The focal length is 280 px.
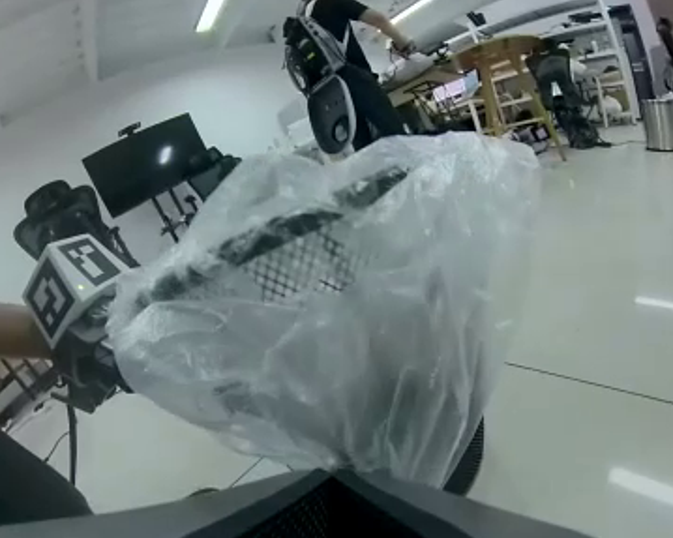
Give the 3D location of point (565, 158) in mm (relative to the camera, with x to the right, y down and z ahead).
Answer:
(1354, -740, 1454)

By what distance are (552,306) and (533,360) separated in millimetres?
133

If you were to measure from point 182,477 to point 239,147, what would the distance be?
4.020 m

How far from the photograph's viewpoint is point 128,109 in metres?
2.884

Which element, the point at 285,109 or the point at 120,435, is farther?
the point at 285,109

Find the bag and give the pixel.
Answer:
[340, 321]

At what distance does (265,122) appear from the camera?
3.917m

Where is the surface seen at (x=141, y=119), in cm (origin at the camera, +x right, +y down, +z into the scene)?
(-229.1, -191.9, 298.1)

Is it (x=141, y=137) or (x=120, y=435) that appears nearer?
(x=120, y=435)

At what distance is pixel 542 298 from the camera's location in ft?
1.350

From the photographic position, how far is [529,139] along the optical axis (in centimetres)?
201.5

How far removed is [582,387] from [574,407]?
0.032 m

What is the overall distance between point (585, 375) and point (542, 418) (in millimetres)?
83

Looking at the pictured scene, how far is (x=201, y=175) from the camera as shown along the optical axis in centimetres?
283.8

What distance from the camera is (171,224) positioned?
2866 millimetres

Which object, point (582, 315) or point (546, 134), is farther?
point (546, 134)

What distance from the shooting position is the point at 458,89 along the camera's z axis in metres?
4.206

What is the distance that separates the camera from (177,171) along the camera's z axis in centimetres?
289.1
